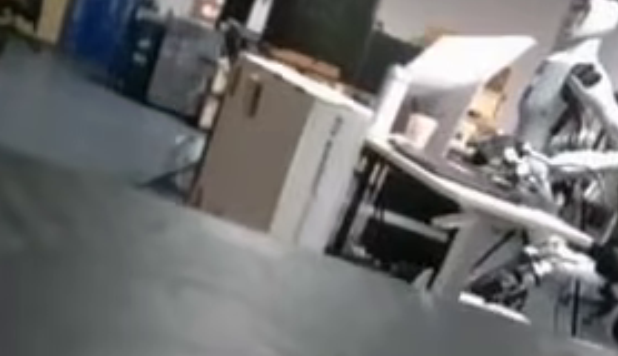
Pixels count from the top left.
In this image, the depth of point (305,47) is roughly 2.27 m.
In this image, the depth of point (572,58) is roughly 2.95 m.
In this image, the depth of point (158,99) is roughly 6.38 m.
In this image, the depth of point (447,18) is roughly 7.65 m.
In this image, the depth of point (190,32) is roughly 6.26 m.
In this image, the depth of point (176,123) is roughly 5.94 m.
